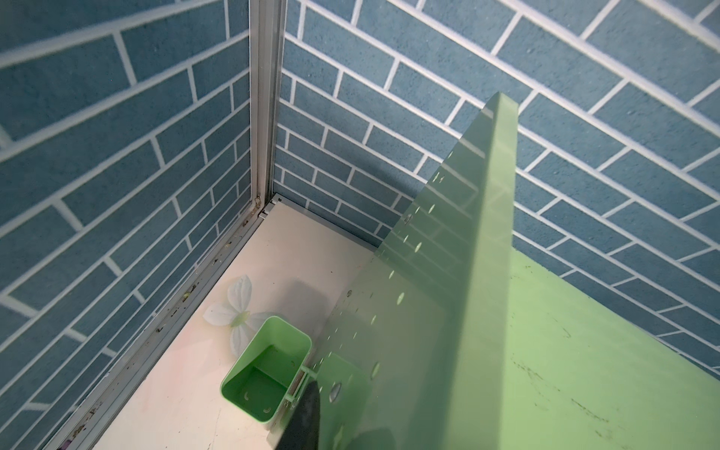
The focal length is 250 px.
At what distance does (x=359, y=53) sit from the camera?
0.32 meters

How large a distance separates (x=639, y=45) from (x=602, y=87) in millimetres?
34

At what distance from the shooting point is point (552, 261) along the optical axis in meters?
0.43

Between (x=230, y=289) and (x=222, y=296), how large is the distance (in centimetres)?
1.5

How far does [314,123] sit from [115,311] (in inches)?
13.98

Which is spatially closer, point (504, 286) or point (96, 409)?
point (504, 286)

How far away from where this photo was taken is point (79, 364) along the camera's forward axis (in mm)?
289

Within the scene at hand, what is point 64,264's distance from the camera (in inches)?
8.72

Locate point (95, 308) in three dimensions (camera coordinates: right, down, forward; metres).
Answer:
(-0.279, 0.062, 0.275)

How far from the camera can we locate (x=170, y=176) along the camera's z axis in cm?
29.5

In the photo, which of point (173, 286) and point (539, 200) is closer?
point (539, 200)

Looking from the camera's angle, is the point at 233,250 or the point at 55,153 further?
the point at 233,250

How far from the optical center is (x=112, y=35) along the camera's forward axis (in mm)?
183

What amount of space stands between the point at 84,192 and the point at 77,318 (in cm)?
13.4

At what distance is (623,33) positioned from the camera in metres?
0.23

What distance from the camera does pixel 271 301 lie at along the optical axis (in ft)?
1.35

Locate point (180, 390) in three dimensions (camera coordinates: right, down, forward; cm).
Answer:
(-21.6, 17.2, 32.2)
